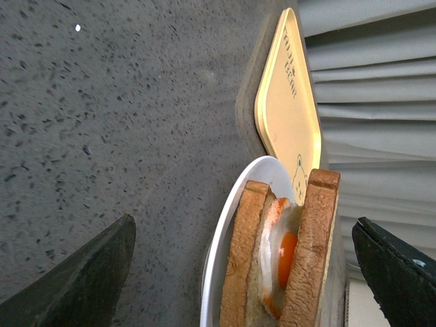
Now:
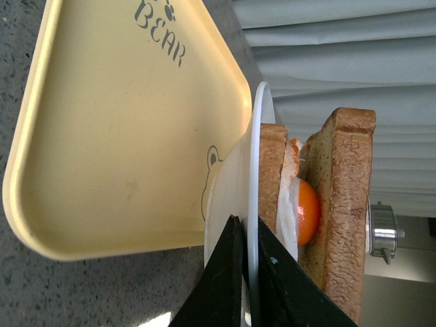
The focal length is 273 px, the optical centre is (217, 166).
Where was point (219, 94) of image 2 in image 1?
[304, 129]
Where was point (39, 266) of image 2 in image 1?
[249, 133]
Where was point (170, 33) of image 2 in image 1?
[291, 79]
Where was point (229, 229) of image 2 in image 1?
on the gripper
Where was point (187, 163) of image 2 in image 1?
[289, 149]
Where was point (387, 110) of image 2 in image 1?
[431, 186]
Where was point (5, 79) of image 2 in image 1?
[255, 61]
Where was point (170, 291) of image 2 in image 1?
hidden
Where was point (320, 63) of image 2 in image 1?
[372, 135]
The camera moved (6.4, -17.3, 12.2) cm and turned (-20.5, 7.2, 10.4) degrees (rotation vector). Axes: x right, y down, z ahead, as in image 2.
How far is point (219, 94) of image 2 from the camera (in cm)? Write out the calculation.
Same point in image 1: (304, 129)
Lens distortion: small
With the camera's turn undone = (304, 129) rotated by (20.5, -7.2, -10.4) degrees = (258, 9)
Shift in y = 9 − 94 = -85 px
Pixels from centre = 9 − 166 = -157 px
Depth = (focal length × move down − pixels from centre × move ahead) ÷ shift = (273 × (-17.3) − (-157) × 12.2) ÷ (-85) = (-4722.9 − (-1915.4)) ÷ (-85) = -2807.5 ÷ (-85) = 33.0 cm
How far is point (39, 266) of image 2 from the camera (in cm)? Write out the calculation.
Same point in image 1: (249, 133)
Lens distortion: small
With the camera's turn undone = (249, 133) rotated by (20.5, -7.2, -10.4) degrees = (199, 23)
Shift in y = 23 − 266 = -243 px
Pixels from centre = 23 − 166 = -143 px
Depth = (focal length × move down − pixels from centre × move ahead) ÷ shift = (273 × (-17.3) − (-143) × 12.2) ÷ (-243) = (-4722.9 − (-1744.6)) ÷ (-243) = -2978.3 ÷ (-243) = 12.3 cm
